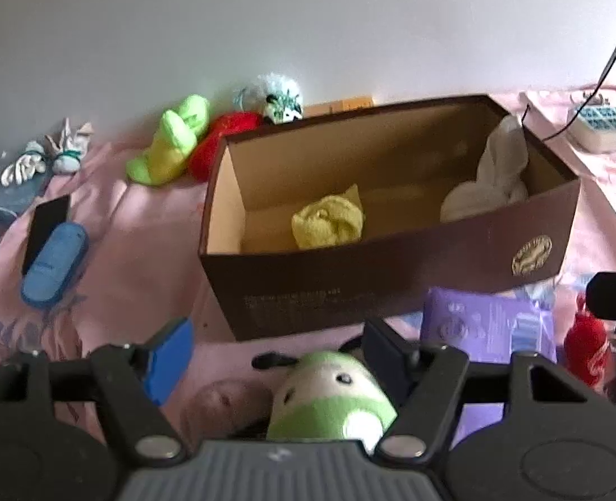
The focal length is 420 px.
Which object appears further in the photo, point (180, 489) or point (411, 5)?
point (411, 5)

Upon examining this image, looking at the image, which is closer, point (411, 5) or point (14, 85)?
point (411, 5)

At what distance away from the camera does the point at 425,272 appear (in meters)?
0.31

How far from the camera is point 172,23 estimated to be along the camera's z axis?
60.5 centimetres

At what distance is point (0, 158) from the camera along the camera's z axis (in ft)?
2.47

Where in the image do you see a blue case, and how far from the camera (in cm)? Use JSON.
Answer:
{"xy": [53, 263], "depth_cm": 47.3}

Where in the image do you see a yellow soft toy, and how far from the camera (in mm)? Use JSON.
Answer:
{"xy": [328, 222], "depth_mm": 414}

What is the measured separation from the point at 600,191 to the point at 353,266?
35.4 centimetres

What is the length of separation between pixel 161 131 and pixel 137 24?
0.742 ft

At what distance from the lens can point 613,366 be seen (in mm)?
269

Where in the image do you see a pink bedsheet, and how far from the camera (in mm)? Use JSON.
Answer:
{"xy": [135, 232], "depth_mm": 535}

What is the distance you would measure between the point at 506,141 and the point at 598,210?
0.519 ft

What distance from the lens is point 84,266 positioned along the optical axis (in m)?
0.50

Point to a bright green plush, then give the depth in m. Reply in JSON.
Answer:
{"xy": [173, 142], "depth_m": 0.574}

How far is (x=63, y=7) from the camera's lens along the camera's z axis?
56.5 centimetres

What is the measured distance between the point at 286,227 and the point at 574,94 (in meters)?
0.58

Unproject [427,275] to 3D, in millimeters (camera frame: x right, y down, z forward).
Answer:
(92, 20, 316)

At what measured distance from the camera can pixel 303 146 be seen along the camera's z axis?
46.1 cm

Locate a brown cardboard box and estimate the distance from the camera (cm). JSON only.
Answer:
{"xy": [387, 243], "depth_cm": 28.5}

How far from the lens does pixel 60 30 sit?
1.952 ft

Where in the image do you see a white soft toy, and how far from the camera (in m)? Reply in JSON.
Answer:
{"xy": [497, 173], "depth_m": 0.386}

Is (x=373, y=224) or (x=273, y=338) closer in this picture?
(x=273, y=338)

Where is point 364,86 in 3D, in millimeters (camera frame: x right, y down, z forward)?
(101, -280, 679)
